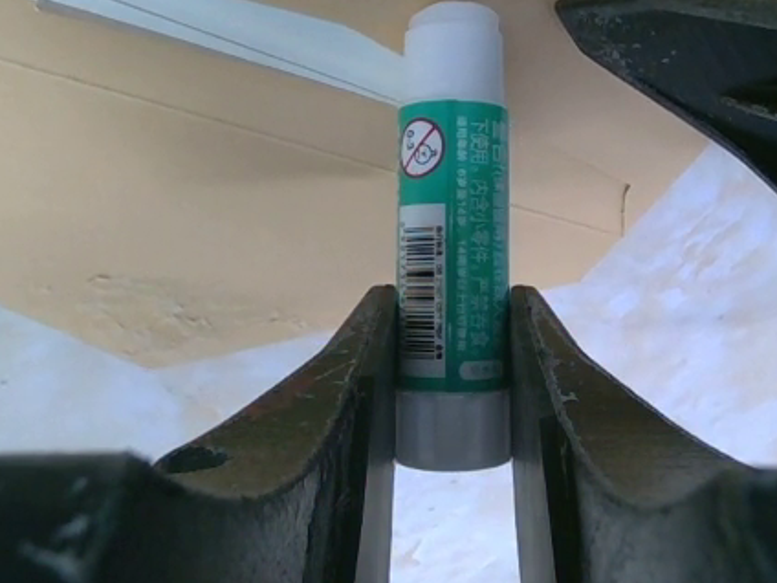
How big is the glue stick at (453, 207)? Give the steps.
Real size ~ 7.7 cm
Opposite edges: (453, 2), (453, 470)
Size in pixels = 470 - 2 = 468 px
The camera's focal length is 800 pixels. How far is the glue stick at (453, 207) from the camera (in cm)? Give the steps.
Depth = focal length * real size / size in pixels = 800 * 7.7 / 468 = 13.2 cm
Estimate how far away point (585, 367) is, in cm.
10.1
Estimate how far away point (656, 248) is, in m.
0.24
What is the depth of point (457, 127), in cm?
13.1
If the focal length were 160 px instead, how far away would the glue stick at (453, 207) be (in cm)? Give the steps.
Depth = focal length * real size / size in pixels = 160 * 7.7 / 468 = 2.6 cm
